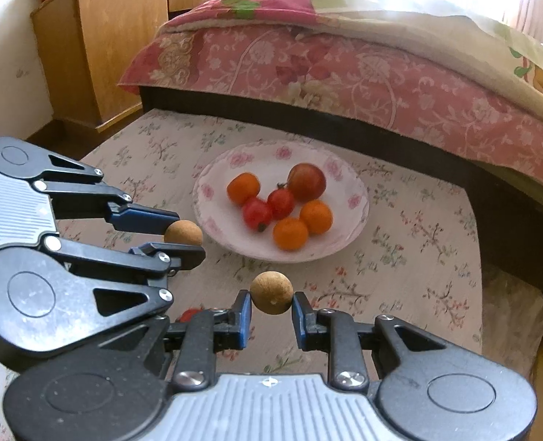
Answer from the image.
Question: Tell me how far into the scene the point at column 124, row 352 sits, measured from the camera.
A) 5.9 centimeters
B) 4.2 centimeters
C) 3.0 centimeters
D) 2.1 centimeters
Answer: A) 5.9 centimeters

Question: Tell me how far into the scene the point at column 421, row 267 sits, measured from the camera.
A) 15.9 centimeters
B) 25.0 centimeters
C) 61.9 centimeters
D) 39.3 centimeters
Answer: B) 25.0 centimeters

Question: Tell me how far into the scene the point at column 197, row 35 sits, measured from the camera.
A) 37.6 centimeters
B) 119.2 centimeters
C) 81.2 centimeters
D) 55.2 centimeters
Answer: A) 37.6 centimeters

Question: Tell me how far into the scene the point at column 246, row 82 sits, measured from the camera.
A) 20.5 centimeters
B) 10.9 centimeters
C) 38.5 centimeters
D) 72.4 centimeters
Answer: C) 38.5 centimeters

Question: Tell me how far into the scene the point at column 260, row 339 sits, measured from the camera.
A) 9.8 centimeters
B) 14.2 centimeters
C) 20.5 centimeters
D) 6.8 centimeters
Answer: C) 20.5 centimeters

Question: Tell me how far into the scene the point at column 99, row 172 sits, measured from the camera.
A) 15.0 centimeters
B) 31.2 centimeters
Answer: A) 15.0 centimeters

